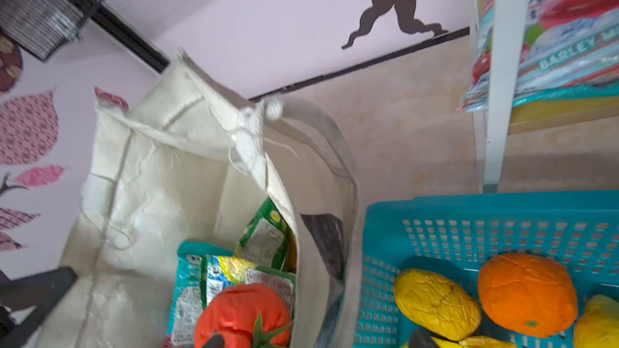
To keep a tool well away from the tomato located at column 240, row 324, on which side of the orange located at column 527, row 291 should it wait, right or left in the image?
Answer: right
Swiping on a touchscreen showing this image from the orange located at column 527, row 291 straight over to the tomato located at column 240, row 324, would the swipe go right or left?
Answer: left
